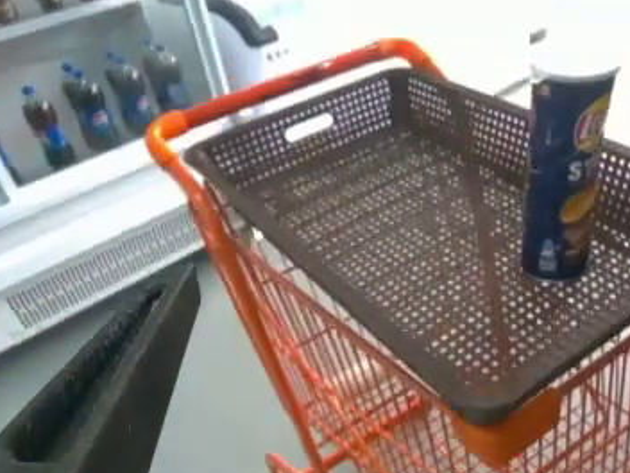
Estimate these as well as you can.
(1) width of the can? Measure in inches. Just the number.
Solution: 2.2
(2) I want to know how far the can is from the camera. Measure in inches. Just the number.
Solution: 18.8
